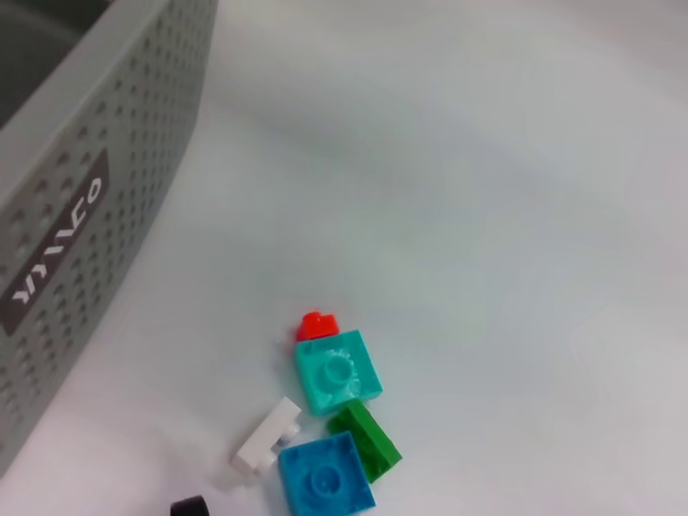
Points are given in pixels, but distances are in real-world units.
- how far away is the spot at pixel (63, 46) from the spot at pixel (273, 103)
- About 114mm apart.
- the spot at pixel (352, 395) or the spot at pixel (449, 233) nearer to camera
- The spot at pixel (352, 395) is nearer.
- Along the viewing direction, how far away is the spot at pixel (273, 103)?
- Close to 376mm.
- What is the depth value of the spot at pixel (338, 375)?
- About 293mm.
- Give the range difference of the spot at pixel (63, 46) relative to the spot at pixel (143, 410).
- The spot at pixel (63, 46) is farther by 85mm.
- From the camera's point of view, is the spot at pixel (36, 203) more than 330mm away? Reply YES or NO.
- NO.
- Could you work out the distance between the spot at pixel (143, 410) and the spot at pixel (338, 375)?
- I'd say 83mm.
